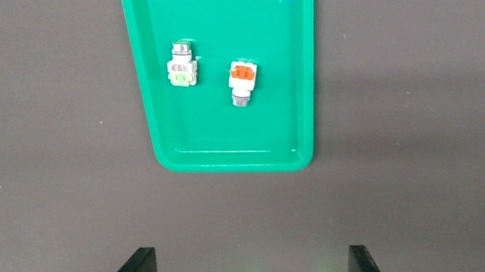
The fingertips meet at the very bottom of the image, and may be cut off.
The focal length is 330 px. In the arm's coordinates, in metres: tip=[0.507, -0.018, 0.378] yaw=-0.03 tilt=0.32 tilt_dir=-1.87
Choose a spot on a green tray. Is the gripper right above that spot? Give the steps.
Green tray: at (239, 0)
Where the gripper would land: (288, 88)
Gap right in the picture ≈ -0.071 m
Gap up in the picture ≈ 0.130 m
Picture right, in the arm's axes = (cos(yaw), sin(yaw)) = (cos(-0.03), sin(-0.03)) = (1.000, -0.030)
Picture up, in the arm's axes = (-sin(yaw), cos(yaw)) = (0.030, 1.000)
Move = gap right × picture right + gap up × picture up = -0.071 × (1.000, -0.030) + 0.130 × (0.030, 1.000) = (-0.067, 0.132) m
Target = tip + move = (0.507, -0.018) + (-0.067, 0.132) = (0.440, 0.114) m
Length of the move = √((-0.067)² + 0.132²) = 0.148 m
Lined up (within 0.02 m)? 0.148 ≥ 0.02, so no
